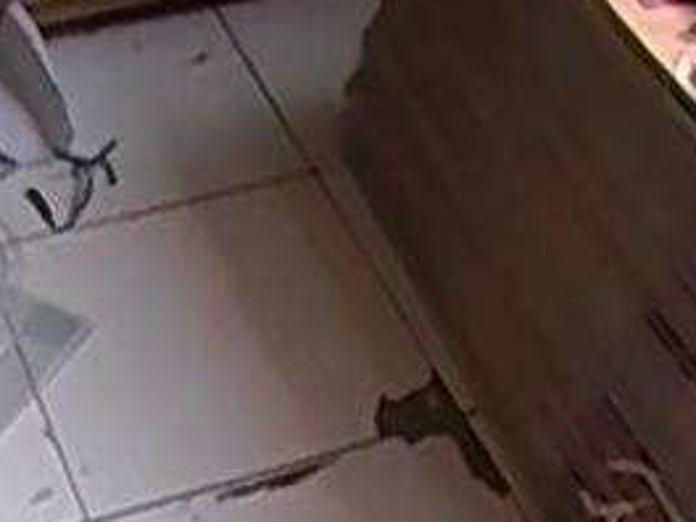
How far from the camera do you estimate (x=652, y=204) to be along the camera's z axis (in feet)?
4.266

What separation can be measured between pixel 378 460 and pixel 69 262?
0.405 meters

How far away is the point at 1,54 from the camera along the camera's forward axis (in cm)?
198.6

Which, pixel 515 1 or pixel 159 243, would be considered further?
pixel 159 243

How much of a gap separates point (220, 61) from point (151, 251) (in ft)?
0.917

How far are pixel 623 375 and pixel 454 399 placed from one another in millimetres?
227

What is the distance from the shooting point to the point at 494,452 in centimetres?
152.1

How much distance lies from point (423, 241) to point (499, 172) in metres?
0.157

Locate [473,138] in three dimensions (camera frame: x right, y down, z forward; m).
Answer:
(0.113, -0.110, 1.639)

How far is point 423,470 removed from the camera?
1.511 metres

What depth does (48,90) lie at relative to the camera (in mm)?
1912

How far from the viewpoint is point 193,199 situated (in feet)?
5.969

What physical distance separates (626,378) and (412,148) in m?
0.463

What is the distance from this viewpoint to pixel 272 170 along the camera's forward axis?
1.832m

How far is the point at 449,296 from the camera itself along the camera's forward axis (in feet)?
5.452

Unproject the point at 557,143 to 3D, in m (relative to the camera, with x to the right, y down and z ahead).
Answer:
(0.172, -0.096, 1.489)

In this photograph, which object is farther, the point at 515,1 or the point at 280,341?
the point at 280,341

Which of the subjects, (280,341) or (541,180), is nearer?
(541,180)

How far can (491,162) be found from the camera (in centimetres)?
160.4

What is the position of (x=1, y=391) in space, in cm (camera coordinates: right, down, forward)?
(-29.6, 11.1, 156.5)

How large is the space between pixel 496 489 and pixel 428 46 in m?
0.443
